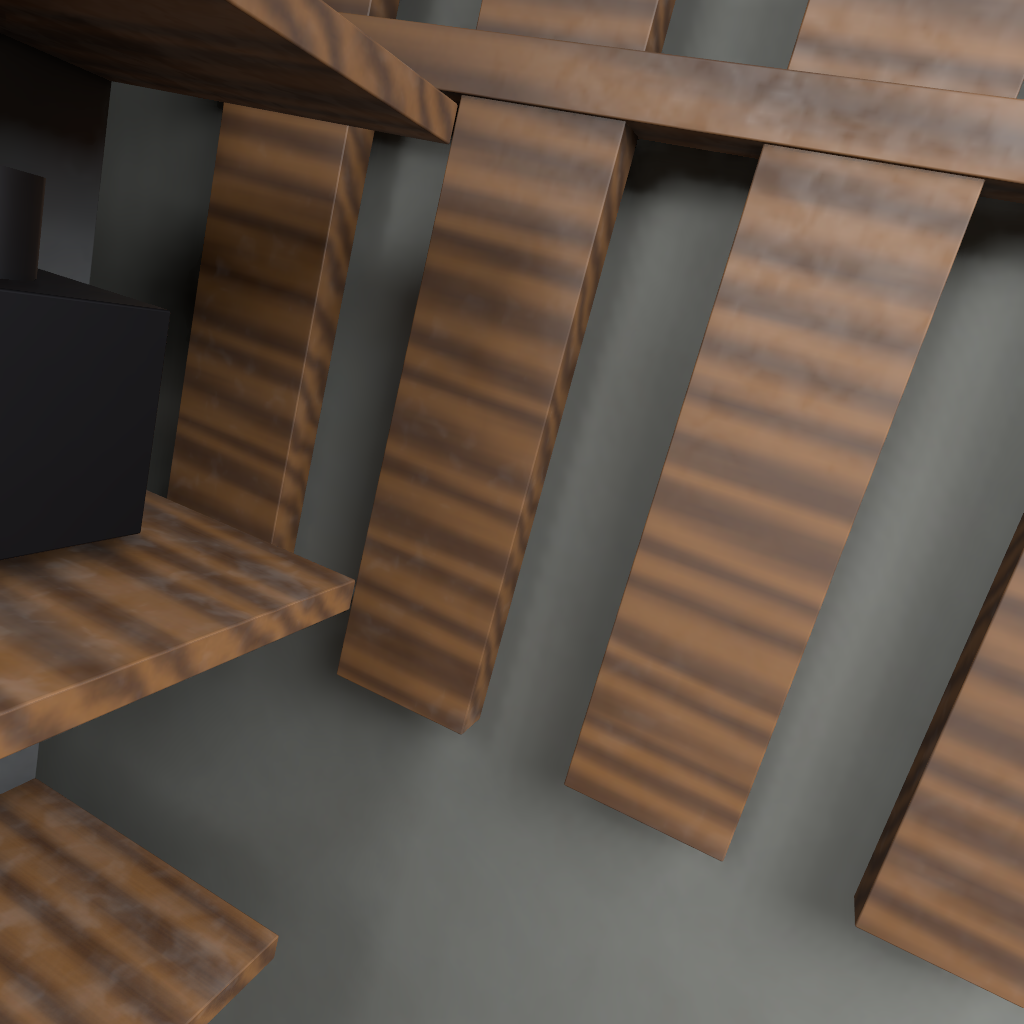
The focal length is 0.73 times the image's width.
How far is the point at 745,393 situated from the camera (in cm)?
70.8

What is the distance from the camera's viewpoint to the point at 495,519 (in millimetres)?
828

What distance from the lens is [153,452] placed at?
3.834 ft

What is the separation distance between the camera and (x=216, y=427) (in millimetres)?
964

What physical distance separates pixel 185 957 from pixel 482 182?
81.9cm

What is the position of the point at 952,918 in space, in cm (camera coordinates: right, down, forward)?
(40.5, 37.4, 70.0)

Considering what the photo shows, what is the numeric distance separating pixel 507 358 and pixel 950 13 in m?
0.47

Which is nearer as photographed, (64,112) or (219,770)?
(64,112)

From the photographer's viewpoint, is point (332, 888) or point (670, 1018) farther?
point (332, 888)

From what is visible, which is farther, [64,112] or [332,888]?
[332,888]

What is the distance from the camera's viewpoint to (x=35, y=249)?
0.53 meters

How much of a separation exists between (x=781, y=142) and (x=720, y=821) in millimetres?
647

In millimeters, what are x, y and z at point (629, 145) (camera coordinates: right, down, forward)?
(115, -359, 746)

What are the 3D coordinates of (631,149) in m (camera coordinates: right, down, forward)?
(0.119, -0.360, 0.755)

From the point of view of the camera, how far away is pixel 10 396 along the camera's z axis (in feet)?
1.60

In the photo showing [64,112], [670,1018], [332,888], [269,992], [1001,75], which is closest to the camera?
[1001,75]

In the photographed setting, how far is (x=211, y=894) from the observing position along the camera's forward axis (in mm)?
810

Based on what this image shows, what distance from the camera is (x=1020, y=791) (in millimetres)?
664

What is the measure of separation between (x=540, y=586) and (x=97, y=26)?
0.68 m

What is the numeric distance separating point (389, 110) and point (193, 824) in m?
1.15

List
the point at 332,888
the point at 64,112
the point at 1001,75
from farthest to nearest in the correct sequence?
1. the point at 332,888
2. the point at 64,112
3. the point at 1001,75

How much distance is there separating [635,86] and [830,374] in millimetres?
321

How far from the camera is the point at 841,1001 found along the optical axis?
86.7 centimetres
